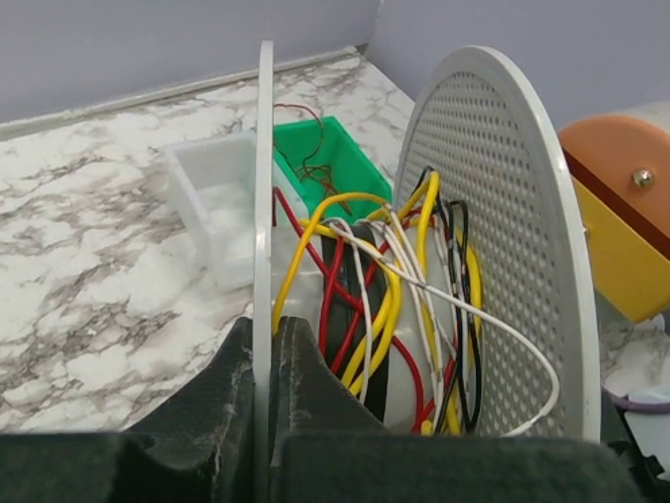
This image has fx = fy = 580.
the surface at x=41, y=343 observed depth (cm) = 55.9
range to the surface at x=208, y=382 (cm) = 9.7
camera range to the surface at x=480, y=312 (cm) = 15.0
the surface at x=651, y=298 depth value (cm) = 63.2
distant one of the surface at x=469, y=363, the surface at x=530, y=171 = surface at x=469, y=363
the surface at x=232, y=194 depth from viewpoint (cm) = 75.1
